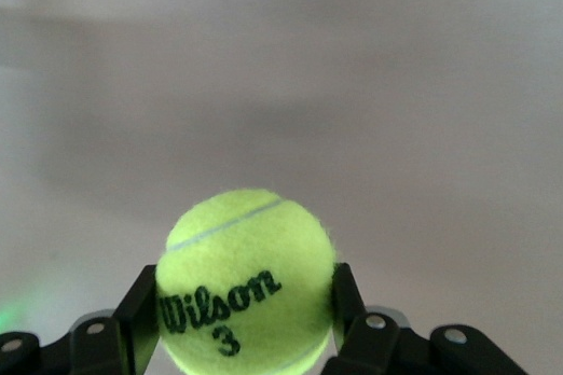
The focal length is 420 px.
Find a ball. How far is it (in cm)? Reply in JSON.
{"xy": [246, 264], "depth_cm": 12.8}
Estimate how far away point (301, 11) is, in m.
0.36
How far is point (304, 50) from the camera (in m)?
0.37
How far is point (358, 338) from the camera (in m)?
0.10
